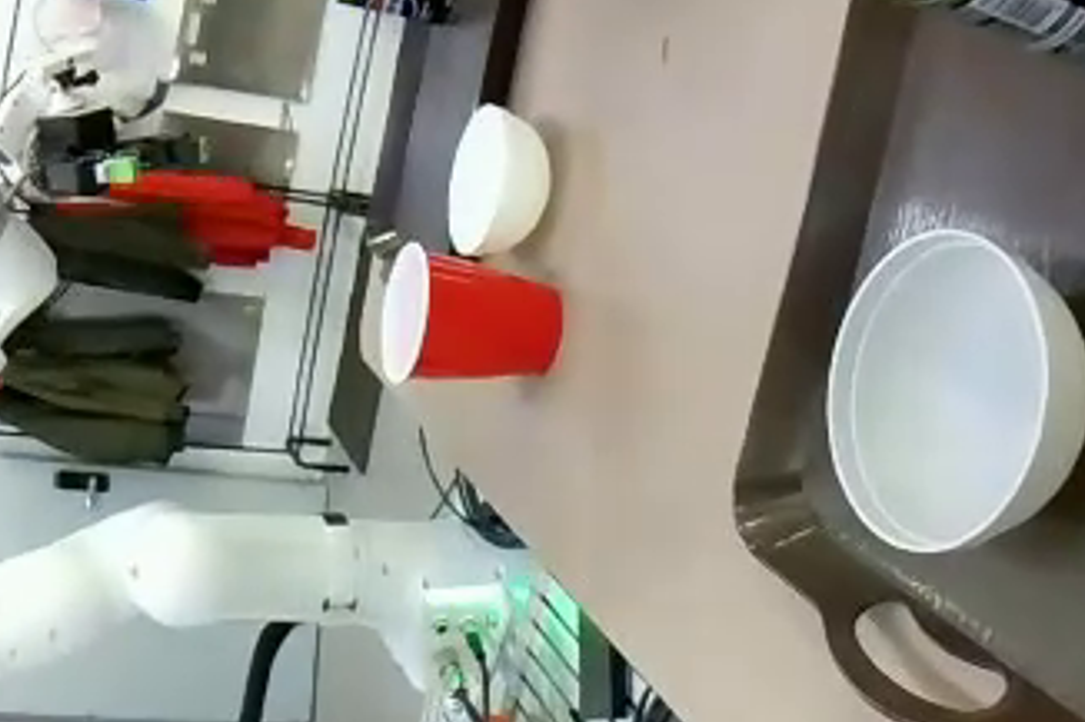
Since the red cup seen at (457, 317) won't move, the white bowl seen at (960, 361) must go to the left in the image to meet it.
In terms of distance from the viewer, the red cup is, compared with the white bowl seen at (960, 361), farther.
